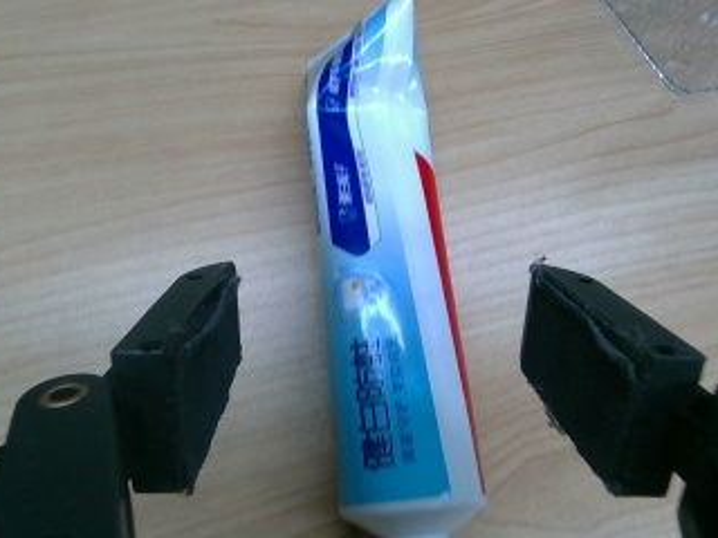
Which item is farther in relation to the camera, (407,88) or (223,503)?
(407,88)

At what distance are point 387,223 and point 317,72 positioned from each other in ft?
0.229

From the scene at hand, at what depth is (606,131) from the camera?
215mm

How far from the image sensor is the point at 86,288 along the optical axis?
0.161 metres

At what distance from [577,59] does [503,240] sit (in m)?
0.112

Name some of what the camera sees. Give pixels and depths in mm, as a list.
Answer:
- tube [396,337]: 127 mm

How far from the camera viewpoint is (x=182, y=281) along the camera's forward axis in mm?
90

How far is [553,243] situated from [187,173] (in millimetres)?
143

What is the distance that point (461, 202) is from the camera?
191 mm

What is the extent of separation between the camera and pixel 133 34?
0.707 ft

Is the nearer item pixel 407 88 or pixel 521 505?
pixel 521 505

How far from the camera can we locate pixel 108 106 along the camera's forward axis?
196 mm

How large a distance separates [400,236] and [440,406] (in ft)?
0.162

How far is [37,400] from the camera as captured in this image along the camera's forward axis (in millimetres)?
62

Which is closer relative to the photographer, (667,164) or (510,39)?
(667,164)

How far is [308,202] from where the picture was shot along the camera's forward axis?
0.185 meters

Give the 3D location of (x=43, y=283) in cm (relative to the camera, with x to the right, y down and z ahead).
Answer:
(-10.8, 0.5, 16.1)

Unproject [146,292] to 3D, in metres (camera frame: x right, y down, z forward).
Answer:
(-0.073, 0.008, 0.163)
